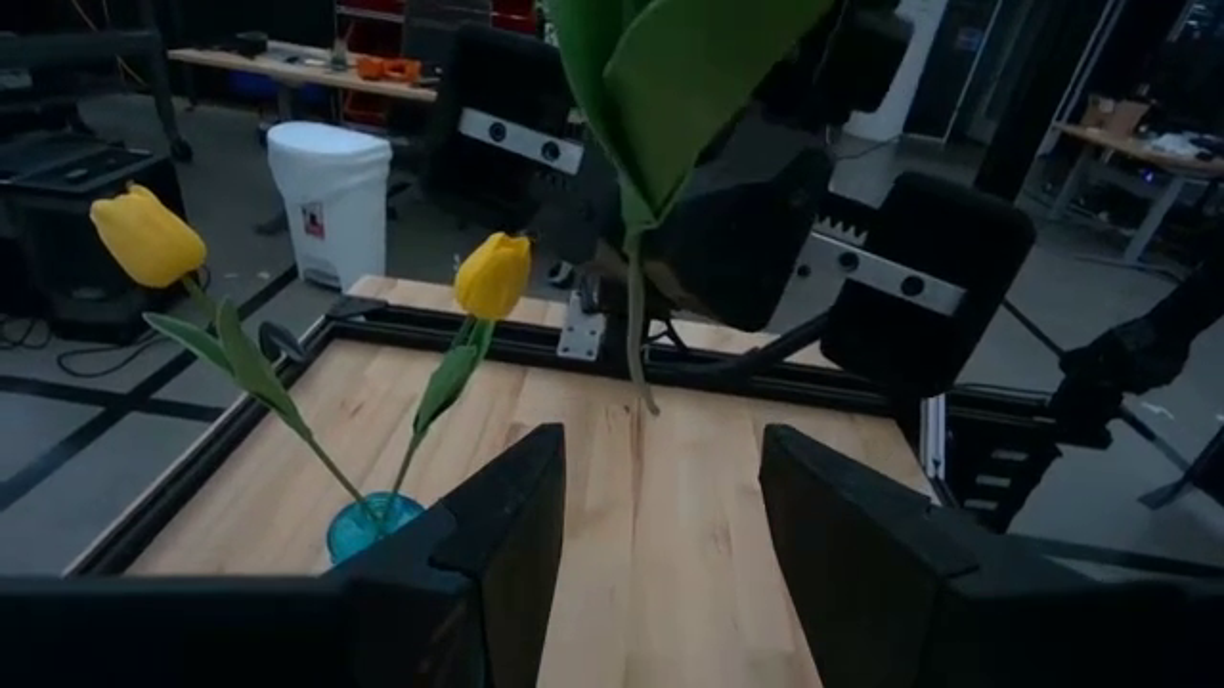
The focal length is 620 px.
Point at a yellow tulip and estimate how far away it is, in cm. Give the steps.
Pixel: (159, 251)
Edge pixels: (118, 263), (169, 213)
Span in pixels = √((169 - 118)² + (263 - 213)²) = 71 px
True span ≈ 3.2 cm
Depth = focal length · true span / span in pixels = 620 · 3.2 / 71 = 27.9 cm
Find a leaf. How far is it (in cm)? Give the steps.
Pixel: (180, 331)
Edge pixels: (156, 314), (229, 362)
Span in pixels = √((229 - 156)² + (362 - 314)²) = 87 px
True span ≈ 4.5 cm
Depth = focal length · true span / span in pixels = 620 · 4.5 / 87 = 32.1 cm
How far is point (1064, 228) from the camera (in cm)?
480.5
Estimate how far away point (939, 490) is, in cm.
68.0
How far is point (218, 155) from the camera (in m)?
3.688
